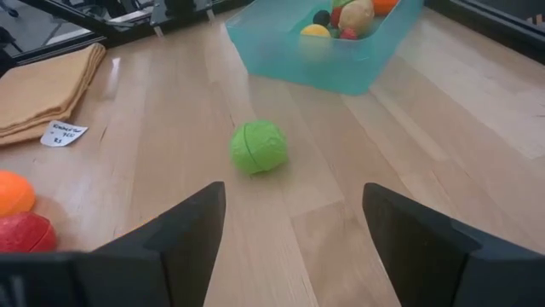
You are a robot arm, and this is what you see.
**Question:** Would moving the gripper 20cm in its pointing direction leave it still before the green ball? Answer in JSON.
**Answer:** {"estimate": false}

**Question:** Tell me the sideways distance I'd have to cover to line up with the green ball. Measure in cm. Answer in JSON. Use signs: + is right.
**Answer:** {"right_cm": -2.2}

